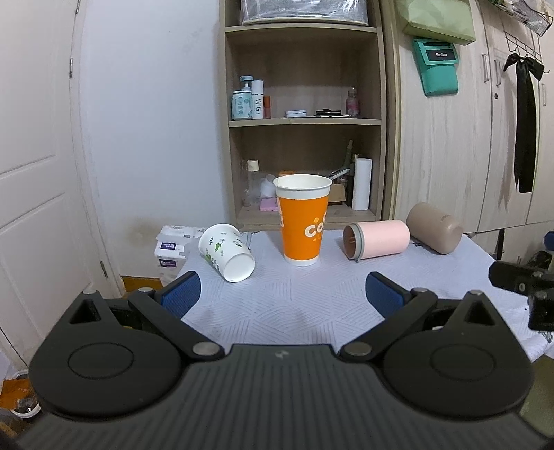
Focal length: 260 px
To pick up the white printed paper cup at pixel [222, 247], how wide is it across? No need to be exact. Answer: approximately 0.06m
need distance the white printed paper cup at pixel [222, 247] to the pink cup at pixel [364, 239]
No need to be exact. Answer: approximately 0.22m
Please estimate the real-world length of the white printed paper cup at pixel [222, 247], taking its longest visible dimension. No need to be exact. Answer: approximately 0.10m
